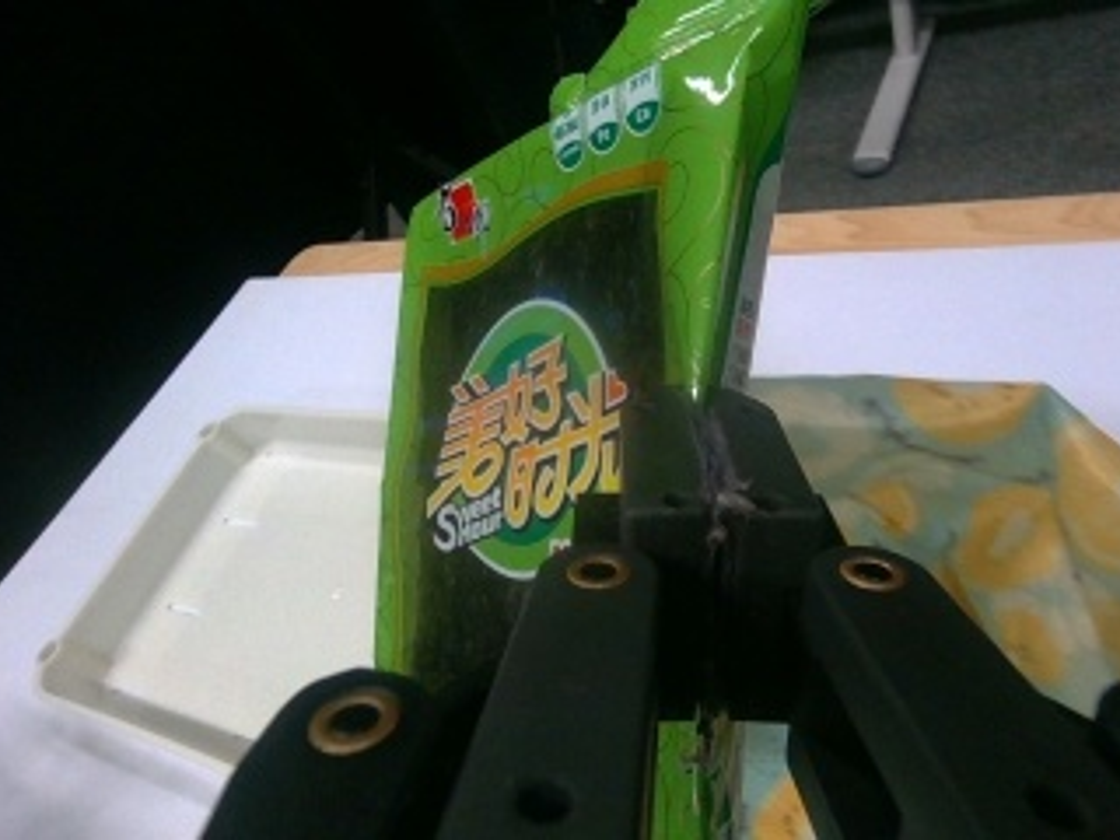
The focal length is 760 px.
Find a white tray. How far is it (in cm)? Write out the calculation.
Position in the image: (225, 614)
Edge pixels: (151, 732), (376, 420)
Span in pixels = √((376 - 151)² + (732 - 420)²) = 385 px
Actual span ≈ 21.4 cm
Distance from the camera = focal length · actual span / span in pixels = 760 · 21.4 / 385 = 42.2 cm
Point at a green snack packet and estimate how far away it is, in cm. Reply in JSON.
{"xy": [586, 246], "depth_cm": 14.3}
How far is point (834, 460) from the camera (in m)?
0.27
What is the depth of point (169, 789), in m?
0.40
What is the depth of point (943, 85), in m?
1.51
